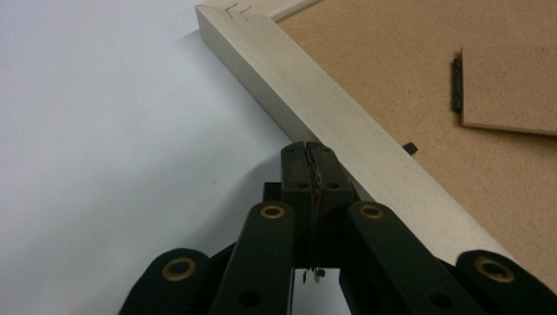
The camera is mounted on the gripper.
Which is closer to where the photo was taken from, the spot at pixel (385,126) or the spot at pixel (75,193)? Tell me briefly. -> The spot at pixel (75,193), it seems.
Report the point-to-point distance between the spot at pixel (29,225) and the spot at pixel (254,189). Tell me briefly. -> Somewhere around 4.2 inches.
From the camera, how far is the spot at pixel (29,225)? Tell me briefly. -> Maybe 5.3 inches.
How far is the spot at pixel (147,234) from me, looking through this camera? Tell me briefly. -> The spot at pixel (147,234) sits about 5.3 inches away.
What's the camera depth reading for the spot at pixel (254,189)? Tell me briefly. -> Somewhere near 5.9 inches.
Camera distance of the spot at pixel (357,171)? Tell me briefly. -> Close to 4.7 inches.
